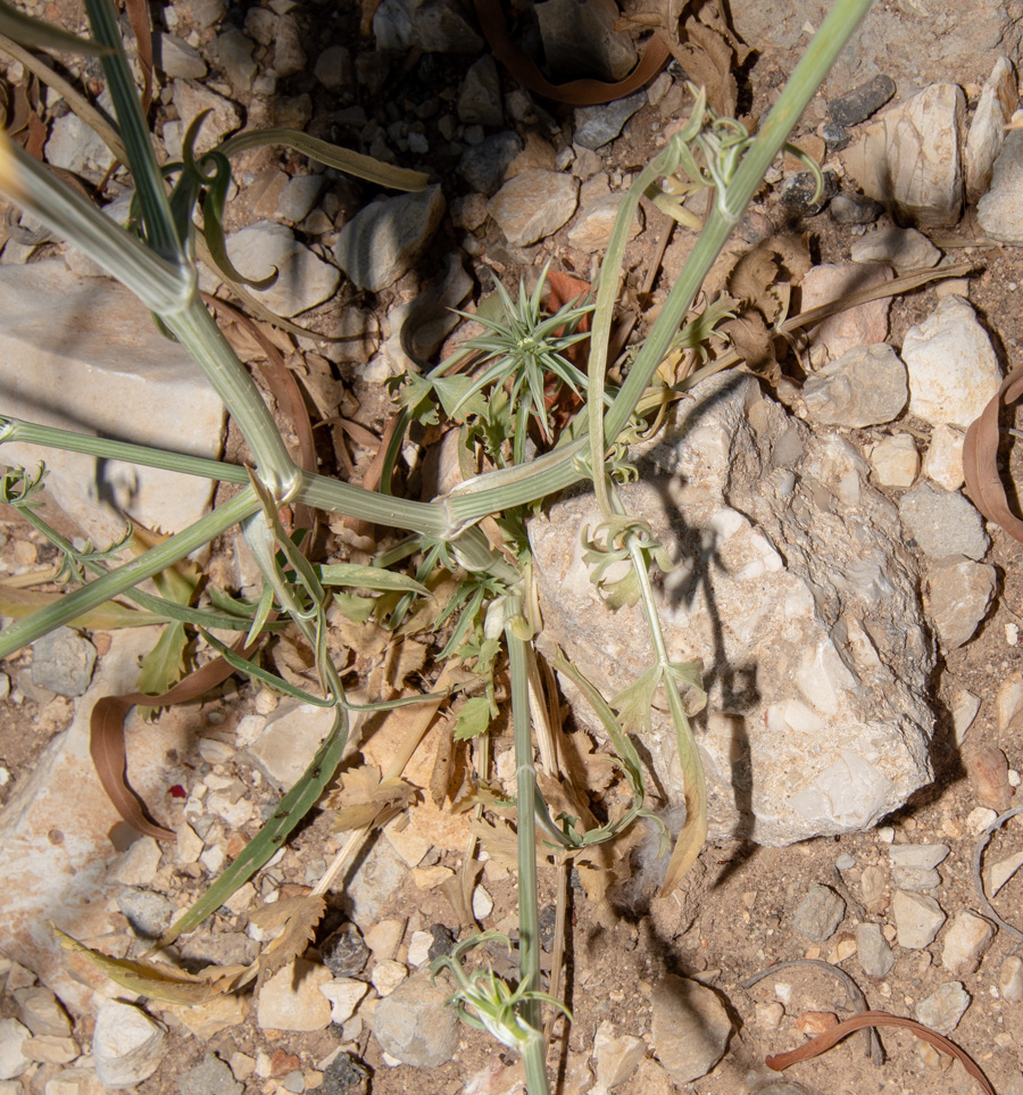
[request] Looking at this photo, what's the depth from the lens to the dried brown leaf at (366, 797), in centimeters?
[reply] Approximately 44.4 centimeters
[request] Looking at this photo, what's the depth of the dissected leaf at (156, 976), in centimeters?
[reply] Approximately 42.3 centimeters
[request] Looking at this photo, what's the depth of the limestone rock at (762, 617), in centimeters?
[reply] Approximately 38.6 centimeters
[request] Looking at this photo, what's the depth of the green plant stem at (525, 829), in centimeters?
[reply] Approximately 36.7 centimeters
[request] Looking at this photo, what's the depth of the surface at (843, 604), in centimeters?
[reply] Approximately 39.0 centimeters
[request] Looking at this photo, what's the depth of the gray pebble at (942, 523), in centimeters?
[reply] Approximately 42.1 centimeters
